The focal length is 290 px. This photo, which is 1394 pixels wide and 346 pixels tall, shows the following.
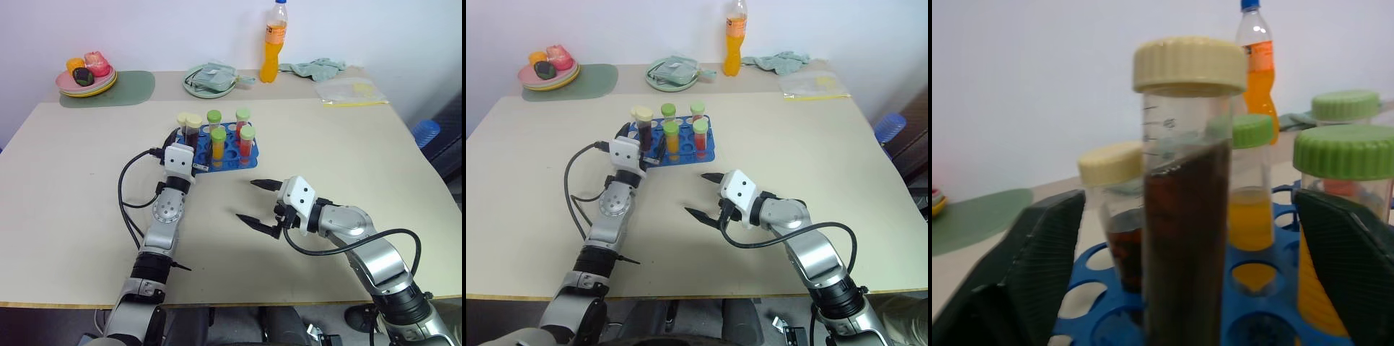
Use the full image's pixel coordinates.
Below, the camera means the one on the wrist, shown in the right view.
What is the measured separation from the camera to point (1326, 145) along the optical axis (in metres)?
0.088

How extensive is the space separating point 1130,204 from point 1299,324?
3.47 inches

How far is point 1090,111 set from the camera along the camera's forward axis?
1.727 ft

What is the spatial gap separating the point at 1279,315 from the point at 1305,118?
0.527m

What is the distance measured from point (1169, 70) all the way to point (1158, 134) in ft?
0.053

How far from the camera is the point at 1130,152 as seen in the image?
0.133 m

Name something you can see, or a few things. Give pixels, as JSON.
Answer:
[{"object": "dark brown tube", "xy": [1185, 217]}]

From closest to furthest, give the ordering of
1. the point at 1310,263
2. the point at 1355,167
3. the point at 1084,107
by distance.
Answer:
the point at 1355,167, the point at 1310,263, the point at 1084,107

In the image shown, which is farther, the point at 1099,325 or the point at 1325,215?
the point at 1099,325

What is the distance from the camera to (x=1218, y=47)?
0.068 meters

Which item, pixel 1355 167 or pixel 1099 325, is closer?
pixel 1355 167

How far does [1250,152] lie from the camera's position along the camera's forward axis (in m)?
0.146

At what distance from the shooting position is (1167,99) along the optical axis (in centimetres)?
7.5

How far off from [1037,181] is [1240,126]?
48.7 cm

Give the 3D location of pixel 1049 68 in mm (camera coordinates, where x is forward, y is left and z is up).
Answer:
(495, 198, 187)

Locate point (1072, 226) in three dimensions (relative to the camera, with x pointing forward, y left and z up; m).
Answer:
(0.087, 0.027, -0.016)

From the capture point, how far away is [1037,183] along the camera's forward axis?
1.780ft

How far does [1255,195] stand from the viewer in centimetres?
15.8
